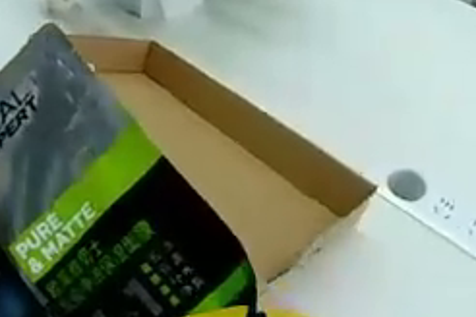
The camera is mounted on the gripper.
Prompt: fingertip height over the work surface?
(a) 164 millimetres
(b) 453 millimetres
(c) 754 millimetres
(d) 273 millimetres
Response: (a)

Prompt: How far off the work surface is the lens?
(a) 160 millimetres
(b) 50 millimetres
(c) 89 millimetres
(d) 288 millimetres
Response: (d)

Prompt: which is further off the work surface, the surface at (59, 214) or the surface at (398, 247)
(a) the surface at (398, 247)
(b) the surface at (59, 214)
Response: (b)

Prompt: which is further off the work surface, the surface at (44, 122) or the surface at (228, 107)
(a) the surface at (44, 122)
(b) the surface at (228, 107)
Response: (a)

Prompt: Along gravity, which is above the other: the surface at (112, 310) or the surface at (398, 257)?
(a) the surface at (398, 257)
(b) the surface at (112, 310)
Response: (b)

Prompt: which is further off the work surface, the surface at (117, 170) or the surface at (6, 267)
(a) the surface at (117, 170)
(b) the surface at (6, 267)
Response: (a)

